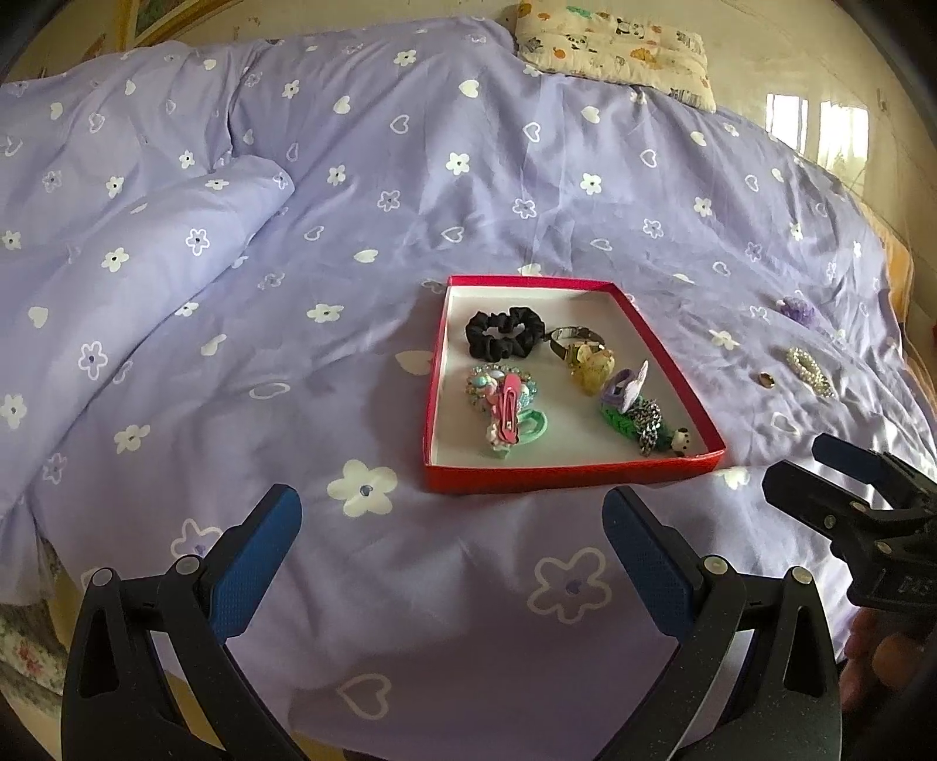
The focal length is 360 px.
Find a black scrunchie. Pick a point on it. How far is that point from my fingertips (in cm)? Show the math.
Where the fingertips would meet: pixel (451, 479), depth: about 13.1 cm
Black scrunchie: pixel (486, 347), depth: about 32.8 cm
Forward = object depth - fingertip depth = 32.8 - 13.1 = 19.7 cm
Right of the fingertips: about 3.2 cm
Down from the fingertips: about -6.9 cm
Distance = sqrt(forward^2 + right^2 + down^2) = sqrt(19.7^2 + 3.2^2 + (-6.9)^2) = 21.1 cm
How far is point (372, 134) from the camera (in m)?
0.538
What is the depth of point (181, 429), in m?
0.246
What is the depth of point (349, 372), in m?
0.316
